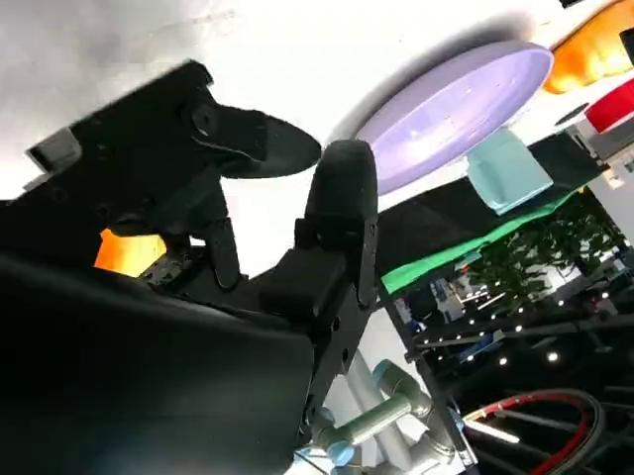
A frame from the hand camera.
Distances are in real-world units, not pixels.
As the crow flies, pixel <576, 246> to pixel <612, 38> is 440 cm.
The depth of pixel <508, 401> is 437 cm.
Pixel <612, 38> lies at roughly 31 cm from the camera.
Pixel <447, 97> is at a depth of 32 cm.
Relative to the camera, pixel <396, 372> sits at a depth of 144 cm.
